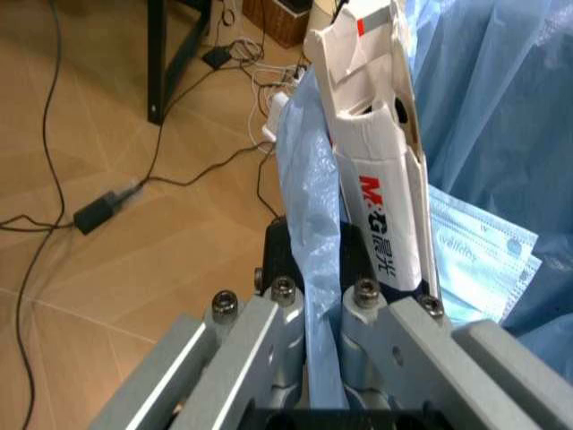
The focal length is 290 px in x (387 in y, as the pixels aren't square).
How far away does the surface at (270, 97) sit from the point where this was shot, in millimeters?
1541
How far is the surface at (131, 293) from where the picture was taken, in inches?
32
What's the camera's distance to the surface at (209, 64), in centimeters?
150
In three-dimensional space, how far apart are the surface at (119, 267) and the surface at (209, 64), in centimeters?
97
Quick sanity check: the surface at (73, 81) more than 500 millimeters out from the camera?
Yes
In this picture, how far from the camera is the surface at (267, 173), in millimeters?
1239
